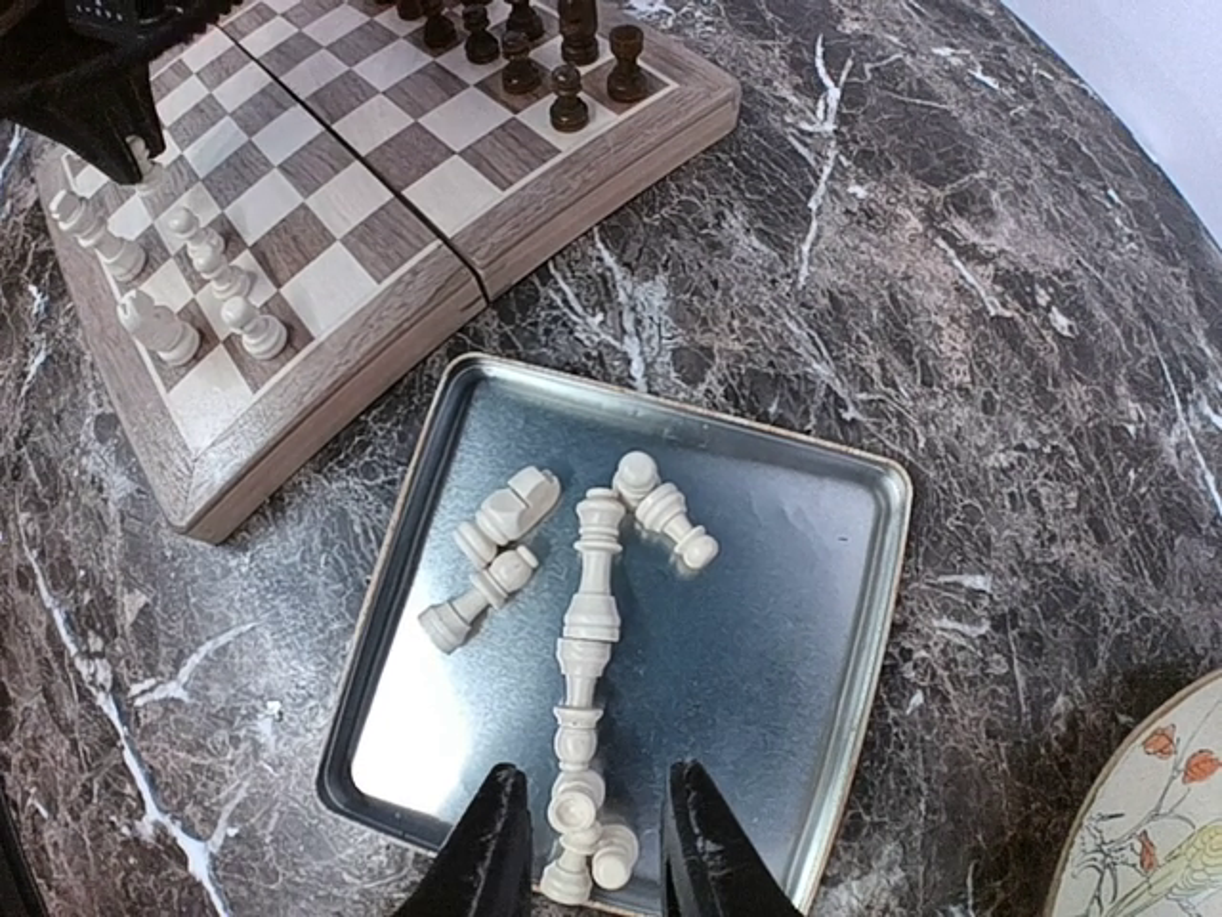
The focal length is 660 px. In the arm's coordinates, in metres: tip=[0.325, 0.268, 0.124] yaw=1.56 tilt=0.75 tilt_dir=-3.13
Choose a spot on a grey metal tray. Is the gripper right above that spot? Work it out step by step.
Grey metal tray: pixel (745, 663)
Spot straight below the gripper: (604, 729)
Gap right in the picture ≈ 0.047 m
Gap up in the picture ≈ 0.020 m
Picture right, in the arm's axes = (cos(yaw), sin(yaw)) = (cos(1.56), sin(1.56)) = (0.011, 1.000)
Picture up, in the arm's axes = (-sin(yaw), cos(yaw)) = (-1.000, 0.011)
Move = gap right * picture right + gap up * picture up = 0.047 * (0.011, 1.000) + 0.020 * (-1.000, 0.011) = (-0.019, 0.047) m
New position = tip + move = (0.325, 0.268) + (-0.019, 0.047) = (0.306, 0.315) m
Length of the move = sqrt((-0.019)^2 + 0.047^2) = 0.051 m
Lined up (within 0.02 m)? 0.051 >= 0.02, so no
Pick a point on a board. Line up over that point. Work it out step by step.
Board: pixel (367, 170)
Spot straight below the gripper: (604, 729)
Gap right in the picture ≈ -0.094 m
Gap up in the picture ≈ 0.205 m
Picture right, in the arm's axes = (cos(yaw), sin(yaw)) = (cos(1.56), sin(1.56)) = (0.011, 1.000)
Picture up, in the arm's axes = (-sin(yaw), cos(yaw)) = (-1.000, 0.011)
Move = gap right * picture right + gap up * picture up = -0.094 * (0.011, 1.000) + 0.205 * (-1.000, 0.011) = (-0.206, -0.092) m
New position = tip + move = (0.325, 0.268) + (-0.206, -0.092) = (0.119, 0.176) m
Length of the move = sqrt((-0.206)^2 + (-0.092)^2) = 0.226 m
Already lined up (within 0.02 m)? 0.226 >= 0.02, so no
